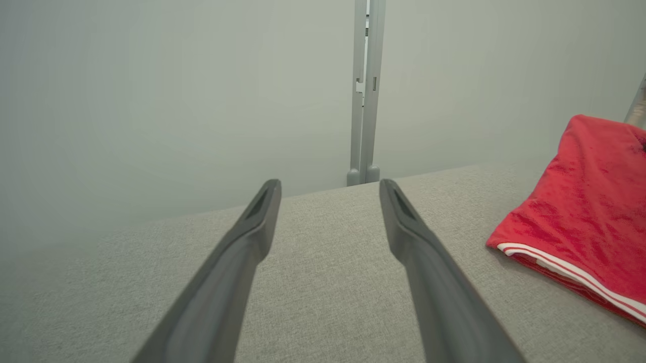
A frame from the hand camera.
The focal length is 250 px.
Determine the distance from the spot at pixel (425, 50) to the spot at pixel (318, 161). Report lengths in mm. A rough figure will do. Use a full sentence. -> The Euclidean distance from the spot at pixel (425, 50) to the spot at pixel (318, 161) measures 414 mm.
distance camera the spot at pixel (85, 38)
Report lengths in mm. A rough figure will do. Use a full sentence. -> From the look of it, the spot at pixel (85, 38) is 435 mm from the camera.
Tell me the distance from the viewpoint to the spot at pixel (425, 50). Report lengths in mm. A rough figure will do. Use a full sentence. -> The distance between the lens and the spot at pixel (425, 50) is 653 mm.
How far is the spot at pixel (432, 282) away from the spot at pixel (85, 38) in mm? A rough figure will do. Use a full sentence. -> Taking depth into account, the spot at pixel (432, 282) and the spot at pixel (85, 38) are 664 mm apart.
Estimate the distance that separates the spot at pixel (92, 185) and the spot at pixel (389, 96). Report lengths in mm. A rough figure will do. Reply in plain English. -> Straight-line distance, the spot at pixel (92, 185) to the spot at pixel (389, 96): 773 mm.
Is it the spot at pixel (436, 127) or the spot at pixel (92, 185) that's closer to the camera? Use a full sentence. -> Depth-wise, of the spot at pixel (436, 127) and the spot at pixel (92, 185), the nearer is the spot at pixel (92, 185).
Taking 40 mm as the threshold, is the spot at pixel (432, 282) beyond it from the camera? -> yep
